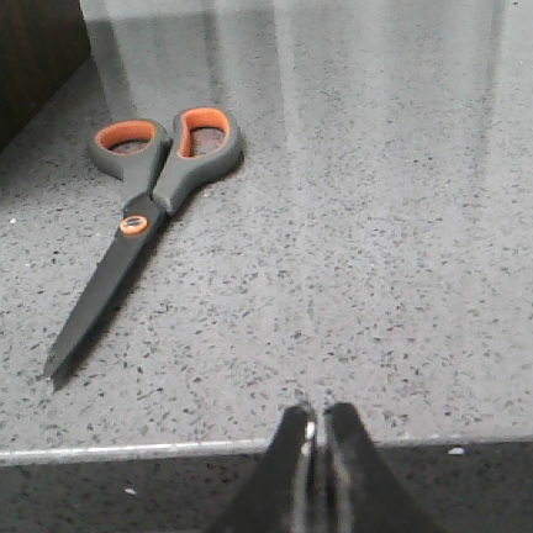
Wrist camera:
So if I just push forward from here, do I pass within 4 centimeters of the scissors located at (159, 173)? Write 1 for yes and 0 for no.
0
